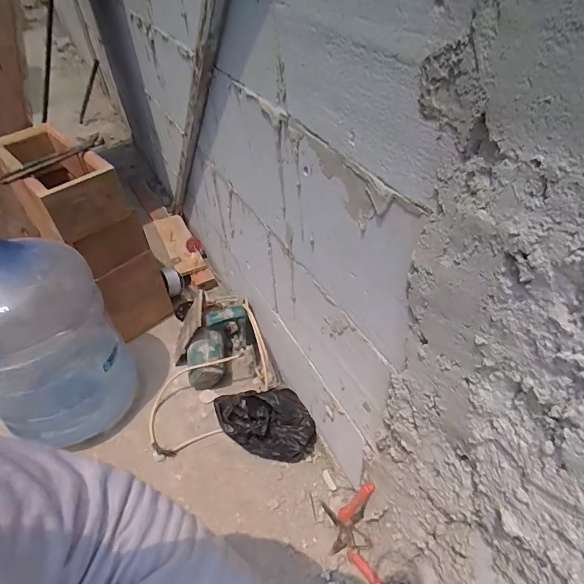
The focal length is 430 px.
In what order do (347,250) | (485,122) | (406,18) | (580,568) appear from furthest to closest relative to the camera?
(347,250), (580,568), (406,18), (485,122)

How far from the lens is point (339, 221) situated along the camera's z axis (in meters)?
0.451

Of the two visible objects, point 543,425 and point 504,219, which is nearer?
point 504,219

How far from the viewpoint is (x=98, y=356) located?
0.831m

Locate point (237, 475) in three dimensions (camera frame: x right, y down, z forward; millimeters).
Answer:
(-104, 350, 809)

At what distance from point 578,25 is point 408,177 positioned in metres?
0.147

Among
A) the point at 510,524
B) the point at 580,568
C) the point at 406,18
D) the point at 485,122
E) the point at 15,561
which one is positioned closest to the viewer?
the point at 15,561

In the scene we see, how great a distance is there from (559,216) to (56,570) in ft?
1.048

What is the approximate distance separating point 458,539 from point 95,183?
796mm

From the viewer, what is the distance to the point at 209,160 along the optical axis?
0.821 metres

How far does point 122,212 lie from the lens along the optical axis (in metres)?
0.825

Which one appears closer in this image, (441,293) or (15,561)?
(15,561)

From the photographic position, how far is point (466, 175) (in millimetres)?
275

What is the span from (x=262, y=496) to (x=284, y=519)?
0.056 m

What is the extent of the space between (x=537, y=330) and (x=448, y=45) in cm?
18.1

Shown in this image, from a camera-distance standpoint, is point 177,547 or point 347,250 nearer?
point 177,547

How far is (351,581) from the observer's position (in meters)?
0.674

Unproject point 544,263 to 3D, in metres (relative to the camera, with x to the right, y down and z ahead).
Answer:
(0.143, -0.016, 0.240)

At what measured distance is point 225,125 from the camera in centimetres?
68.4

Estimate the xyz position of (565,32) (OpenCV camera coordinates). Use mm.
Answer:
(122, -116, 190)

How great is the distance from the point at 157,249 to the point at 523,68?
4.610 feet

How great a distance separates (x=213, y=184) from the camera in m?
0.860

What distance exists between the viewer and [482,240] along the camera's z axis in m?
0.273
